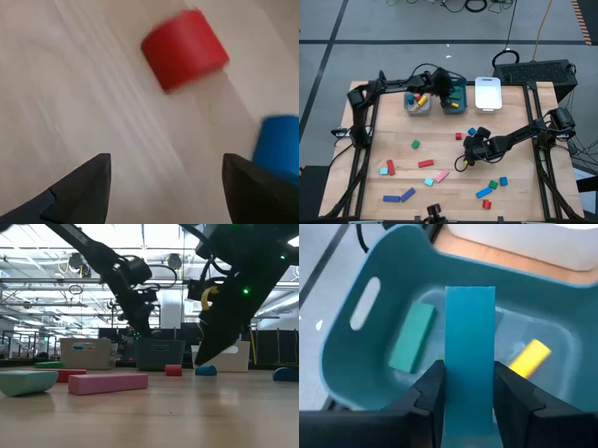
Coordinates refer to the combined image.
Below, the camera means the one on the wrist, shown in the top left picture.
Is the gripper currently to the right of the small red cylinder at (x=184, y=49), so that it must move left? no
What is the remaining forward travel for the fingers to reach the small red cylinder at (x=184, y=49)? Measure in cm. approx. 4.0 centimeters
